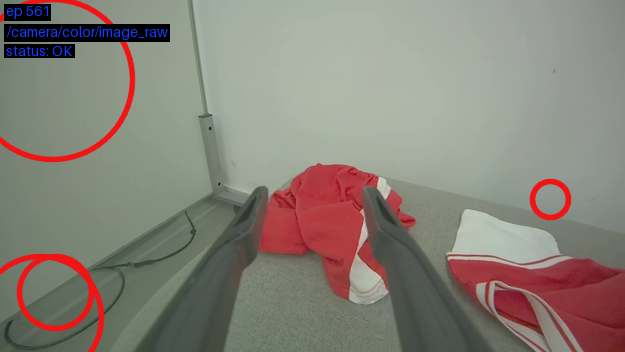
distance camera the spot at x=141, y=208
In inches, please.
25.3 inches
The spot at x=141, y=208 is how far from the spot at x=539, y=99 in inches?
38.2 inches
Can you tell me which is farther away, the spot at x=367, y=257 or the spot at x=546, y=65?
the spot at x=546, y=65
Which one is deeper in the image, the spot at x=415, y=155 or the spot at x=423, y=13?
the spot at x=415, y=155
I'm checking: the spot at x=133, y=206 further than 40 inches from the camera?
no
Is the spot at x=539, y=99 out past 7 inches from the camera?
yes
